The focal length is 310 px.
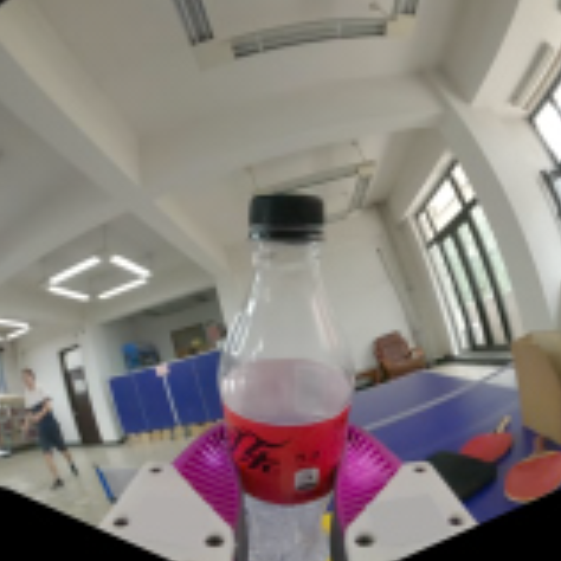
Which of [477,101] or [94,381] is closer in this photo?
[477,101]

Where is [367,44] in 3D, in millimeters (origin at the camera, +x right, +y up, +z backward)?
(837, 2346, -2283)

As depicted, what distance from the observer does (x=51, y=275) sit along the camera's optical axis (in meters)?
4.78

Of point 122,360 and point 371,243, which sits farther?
point 122,360

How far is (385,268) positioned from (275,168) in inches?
134.44

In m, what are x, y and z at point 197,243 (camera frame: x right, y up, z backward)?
(-1.236, 0.562, -4.483)

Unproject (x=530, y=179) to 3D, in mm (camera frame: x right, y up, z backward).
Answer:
(2626, 1121, -2312)

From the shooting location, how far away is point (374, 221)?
6.62 metres

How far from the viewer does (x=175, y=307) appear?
862.1cm

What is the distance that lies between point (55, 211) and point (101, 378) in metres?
5.15

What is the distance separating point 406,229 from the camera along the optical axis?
5.97m

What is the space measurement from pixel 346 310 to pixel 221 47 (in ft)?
17.69

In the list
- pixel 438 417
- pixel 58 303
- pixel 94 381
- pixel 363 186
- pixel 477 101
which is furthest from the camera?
pixel 94 381

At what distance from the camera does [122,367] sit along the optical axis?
753.7cm

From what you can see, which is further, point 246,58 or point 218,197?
point 218,197

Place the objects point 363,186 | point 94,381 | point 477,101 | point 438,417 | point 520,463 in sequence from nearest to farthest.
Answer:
point 520,463
point 438,417
point 477,101
point 363,186
point 94,381

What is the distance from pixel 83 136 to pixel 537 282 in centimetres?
408.6

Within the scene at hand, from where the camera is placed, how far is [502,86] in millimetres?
2118

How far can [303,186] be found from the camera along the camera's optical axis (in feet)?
13.26

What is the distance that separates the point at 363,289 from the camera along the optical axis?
6.33 metres

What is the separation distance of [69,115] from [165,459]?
4851 millimetres

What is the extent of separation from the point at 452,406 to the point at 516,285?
2359mm

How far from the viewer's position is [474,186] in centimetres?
280.7
